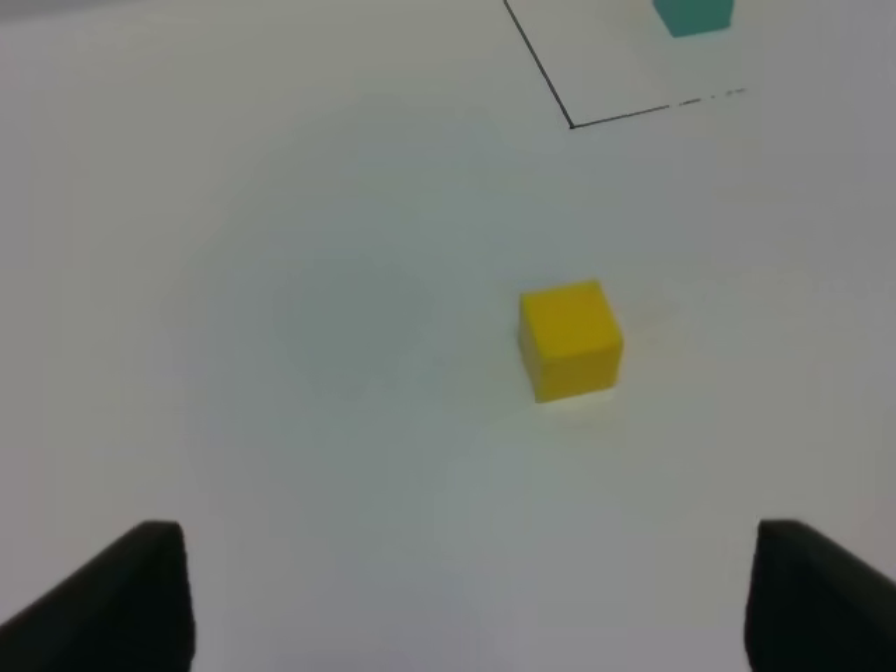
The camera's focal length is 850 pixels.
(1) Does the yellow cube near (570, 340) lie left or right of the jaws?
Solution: right
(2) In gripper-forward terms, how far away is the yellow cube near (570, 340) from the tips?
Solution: 24 cm
